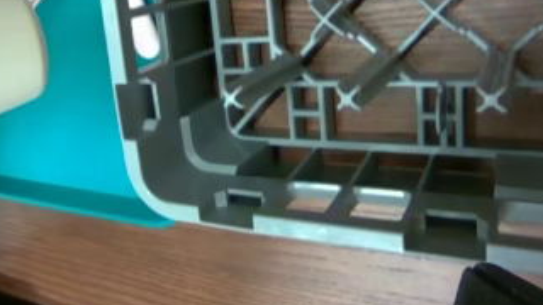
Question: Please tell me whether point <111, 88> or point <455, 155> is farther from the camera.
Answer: point <111, 88>

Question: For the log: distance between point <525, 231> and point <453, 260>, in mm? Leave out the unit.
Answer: 37

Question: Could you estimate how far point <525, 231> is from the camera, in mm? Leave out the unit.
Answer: 241

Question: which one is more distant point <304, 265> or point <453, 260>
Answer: point <304, 265>

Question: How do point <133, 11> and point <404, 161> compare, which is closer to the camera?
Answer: point <133, 11>

